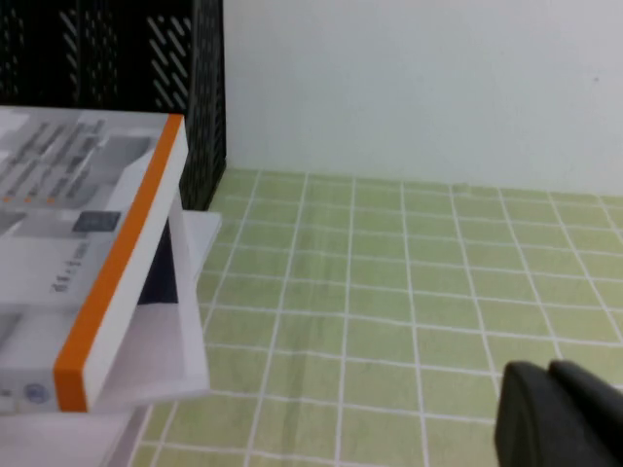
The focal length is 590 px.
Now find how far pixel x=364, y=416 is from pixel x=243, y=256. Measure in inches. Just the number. 6.6
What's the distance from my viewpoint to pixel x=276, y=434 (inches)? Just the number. 12.7
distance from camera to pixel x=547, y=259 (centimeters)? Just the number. 48.2
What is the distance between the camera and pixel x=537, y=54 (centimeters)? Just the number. 51.4
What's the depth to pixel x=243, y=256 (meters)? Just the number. 0.454
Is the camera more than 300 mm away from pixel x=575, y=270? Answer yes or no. yes
